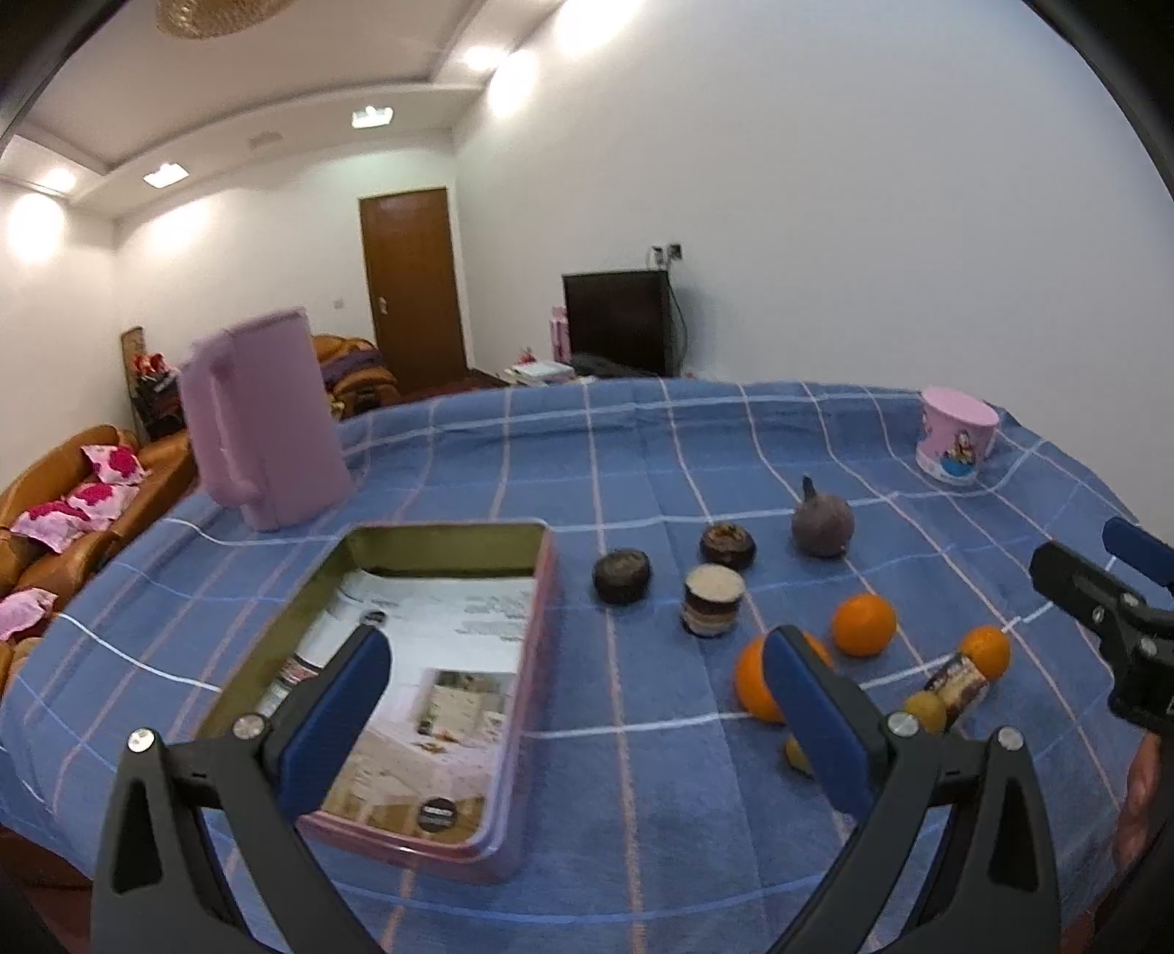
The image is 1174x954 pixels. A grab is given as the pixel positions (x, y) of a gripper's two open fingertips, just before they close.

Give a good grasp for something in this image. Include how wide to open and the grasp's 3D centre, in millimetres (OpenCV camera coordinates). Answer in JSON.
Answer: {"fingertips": [[801, 635], [914, 633]], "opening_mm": 78, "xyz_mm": [164, 76, 211]}

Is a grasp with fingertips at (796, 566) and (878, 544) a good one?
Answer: No

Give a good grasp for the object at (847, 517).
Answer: [[766, 522], [876, 528]]

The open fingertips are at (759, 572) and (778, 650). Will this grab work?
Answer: No

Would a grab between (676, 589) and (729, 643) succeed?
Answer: Yes

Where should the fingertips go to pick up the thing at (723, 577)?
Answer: [[664, 604], [757, 616]]

